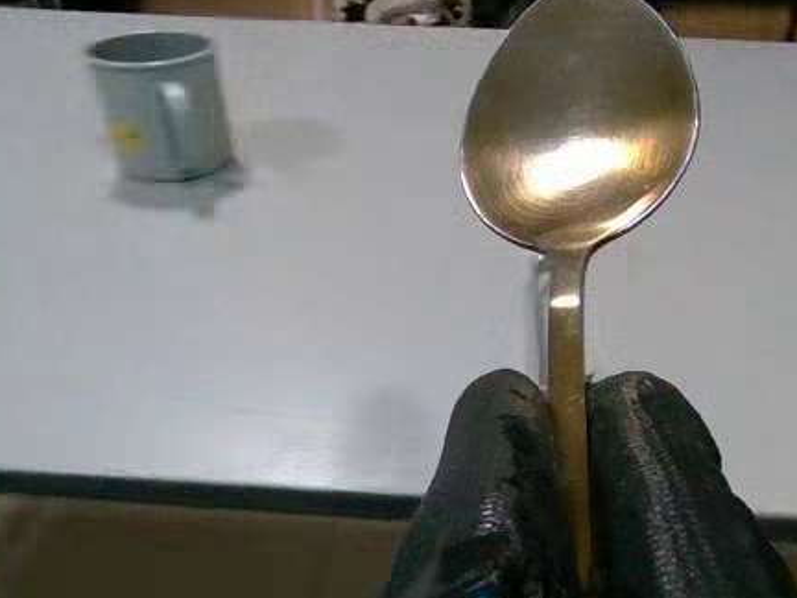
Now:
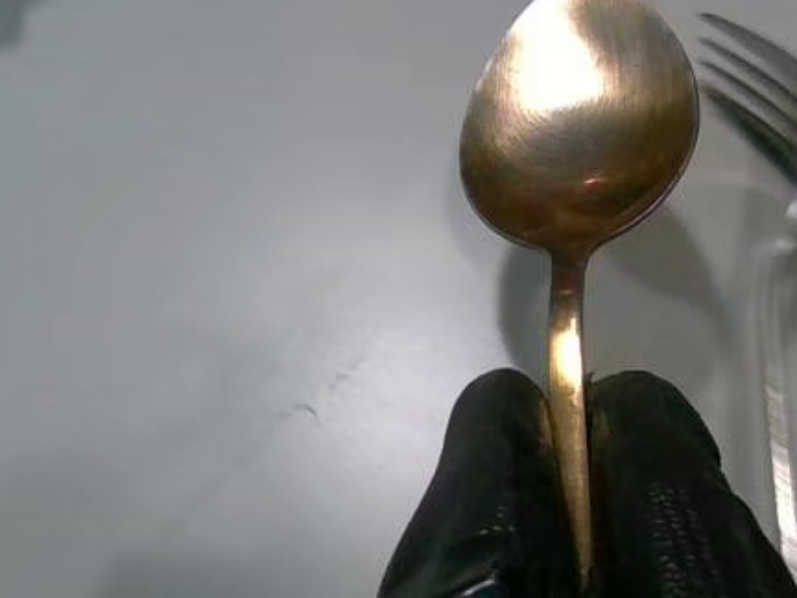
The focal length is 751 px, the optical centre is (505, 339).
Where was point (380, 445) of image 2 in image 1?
[451, 313]
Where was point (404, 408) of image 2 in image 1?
[457, 305]
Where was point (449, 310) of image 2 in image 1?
[467, 282]
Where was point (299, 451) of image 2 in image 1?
[424, 316]
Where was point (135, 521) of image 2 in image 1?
[372, 333]
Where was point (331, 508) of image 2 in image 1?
[438, 327]
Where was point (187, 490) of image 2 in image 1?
[387, 326]
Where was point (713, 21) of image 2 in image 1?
hidden
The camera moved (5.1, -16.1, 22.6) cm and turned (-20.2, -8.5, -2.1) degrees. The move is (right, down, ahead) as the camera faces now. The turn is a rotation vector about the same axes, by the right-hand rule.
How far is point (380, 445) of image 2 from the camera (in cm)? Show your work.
Match in image 1: (451, 313)
Lens distortion: small
Without the rotation = (451, 313) rotated by (20.2, 8.5, 2.1) degrees = (570, 32)
Parallax in y = 32 - 445 = -413 px
Pixels from centre = 32 - 339 = -307 px
Depth = (focal length × move down - pixels from centre × move ahead) / parallax = (751 × (-16.1) - (-307) × 22.6) / (-413) = (-12091.1 - (-6938.2)) / (-413) = -5152.9 / (-413) = 12.5 cm
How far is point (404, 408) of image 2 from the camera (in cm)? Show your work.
Match in image 1: (457, 305)
Lens distortion: small
Without the rotation = (457, 305) rotated by (20.2, 8.5, 2.1) degrees = (577, 23)
Parallax in y = 23 - 408 = -385 px
Pixels from centre = 23 - 339 = -316 px
Depth = (focal length × move down - pixels from centre × move ahead) / parallax = (751 × (-16.1) - (-316) × 22.6) / (-385) = (-12091.1 - (-7141.6)) / (-385) = -4949.5 / (-385) = 12.9 cm
